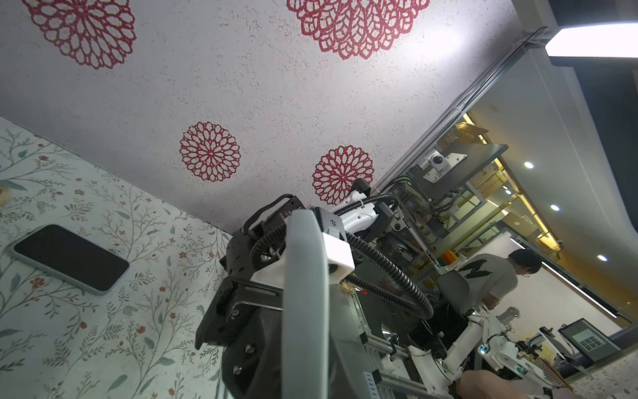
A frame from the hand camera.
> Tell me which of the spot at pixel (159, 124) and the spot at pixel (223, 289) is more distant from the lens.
Comparing how far the spot at pixel (159, 124) and the spot at pixel (223, 289) are from the camera, the farther is the spot at pixel (159, 124).
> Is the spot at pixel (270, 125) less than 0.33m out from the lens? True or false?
false
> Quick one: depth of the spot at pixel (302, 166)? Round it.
Along the camera's viewing axis, the spot at pixel (302, 166) is 0.71m out.
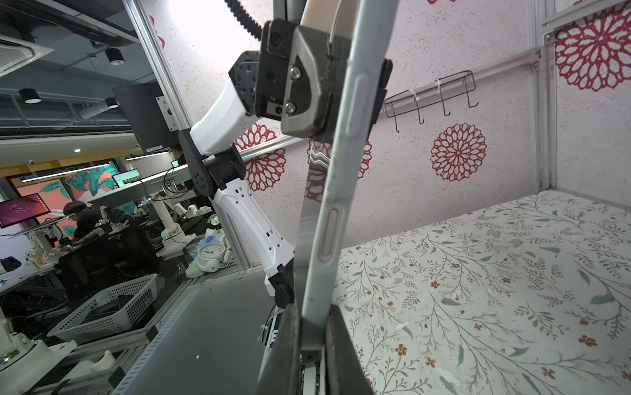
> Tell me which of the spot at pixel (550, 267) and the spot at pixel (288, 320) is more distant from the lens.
Comparing how far the spot at pixel (550, 267) and the spot at pixel (288, 320) are from the camera, the farther is the spot at pixel (550, 267).
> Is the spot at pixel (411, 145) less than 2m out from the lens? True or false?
true
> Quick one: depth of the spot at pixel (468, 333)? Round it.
Along the camera's viewing axis, the spot at pixel (468, 333) is 0.37m out.
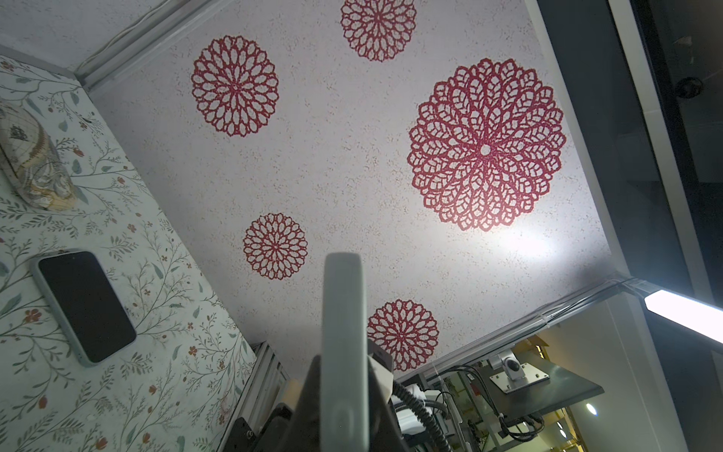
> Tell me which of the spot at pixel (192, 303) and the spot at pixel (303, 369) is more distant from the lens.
Comparing how far the spot at pixel (192, 303) and the spot at pixel (303, 369) are from the camera, the farther is the spot at pixel (303, 369).
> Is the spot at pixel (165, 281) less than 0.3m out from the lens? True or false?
false
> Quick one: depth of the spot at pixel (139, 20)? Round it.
Along the camera's viewing axis, the spot at pixel (139, 20) is 0.54m out.
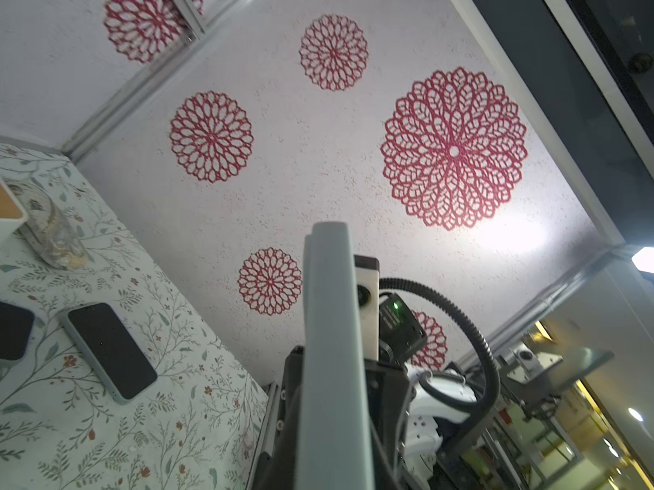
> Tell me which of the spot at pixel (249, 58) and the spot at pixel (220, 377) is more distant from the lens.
Comparing how far the spot at pixel (249, 58) and the spot at pixel (220, 377) are from the camera, the farther is the spot at pixel (249, 58).
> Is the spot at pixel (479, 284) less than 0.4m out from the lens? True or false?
false
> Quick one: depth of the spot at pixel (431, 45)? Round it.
Along the camera's viewing axis, the spot at pixel (431, 45) is 0.69m out.
